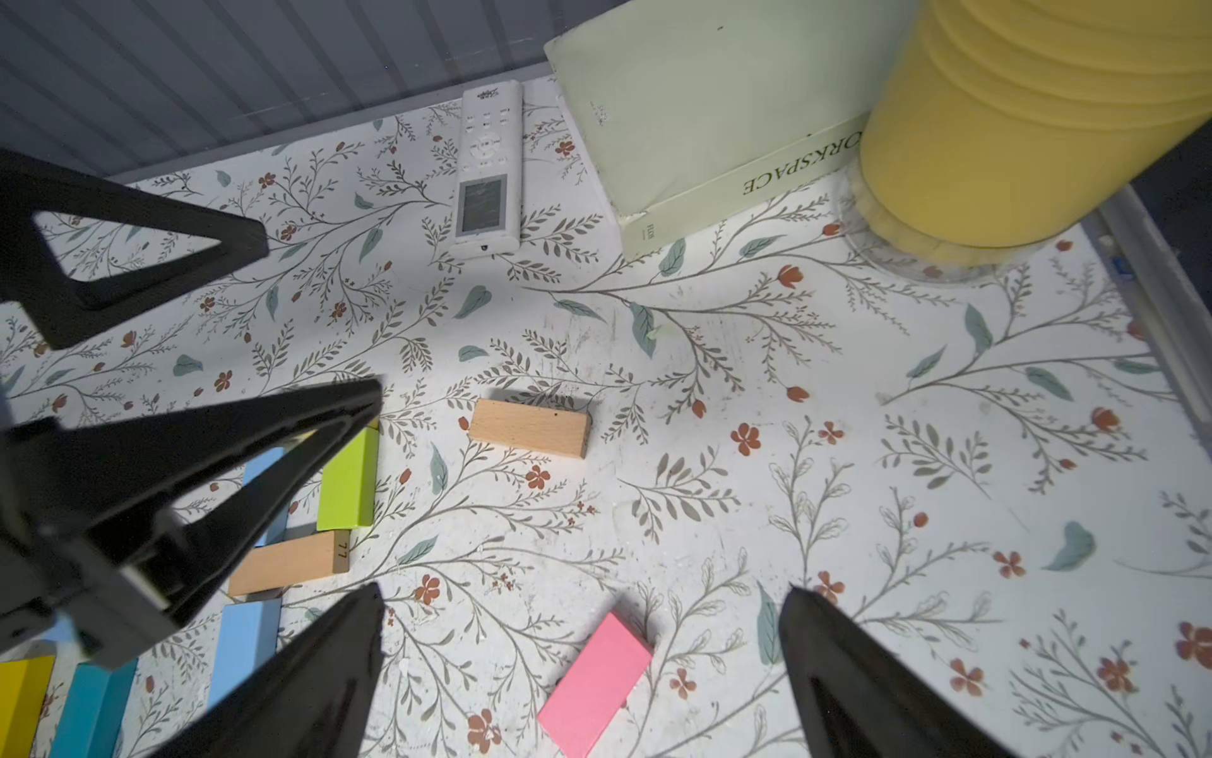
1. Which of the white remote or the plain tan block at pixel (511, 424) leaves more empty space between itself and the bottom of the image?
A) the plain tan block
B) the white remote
B) the white remote
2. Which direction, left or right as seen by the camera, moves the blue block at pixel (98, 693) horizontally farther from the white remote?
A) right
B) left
B) left
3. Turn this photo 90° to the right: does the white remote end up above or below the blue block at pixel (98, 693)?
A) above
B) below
B) below
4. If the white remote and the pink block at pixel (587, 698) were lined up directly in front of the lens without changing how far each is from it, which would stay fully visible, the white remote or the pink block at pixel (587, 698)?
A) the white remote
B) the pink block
B) the pink block
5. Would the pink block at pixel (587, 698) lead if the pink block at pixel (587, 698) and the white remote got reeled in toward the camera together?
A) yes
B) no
A) yes
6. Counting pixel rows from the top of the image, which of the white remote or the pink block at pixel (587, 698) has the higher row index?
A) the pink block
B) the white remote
A) the pink block
